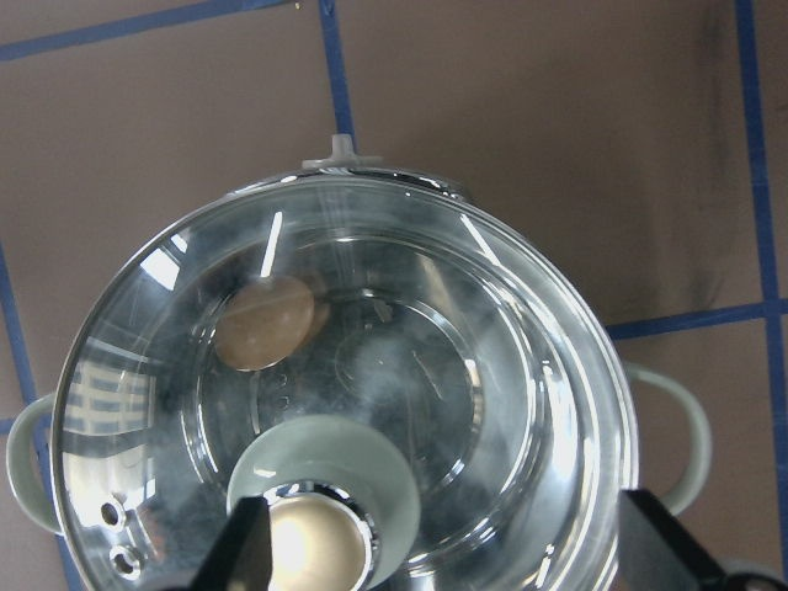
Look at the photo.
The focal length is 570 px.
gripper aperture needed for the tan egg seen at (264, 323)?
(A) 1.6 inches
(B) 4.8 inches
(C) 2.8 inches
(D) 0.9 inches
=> A
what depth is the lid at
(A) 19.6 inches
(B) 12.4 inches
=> B
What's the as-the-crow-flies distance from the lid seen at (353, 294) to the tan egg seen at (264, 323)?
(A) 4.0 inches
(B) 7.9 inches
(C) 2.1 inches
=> C
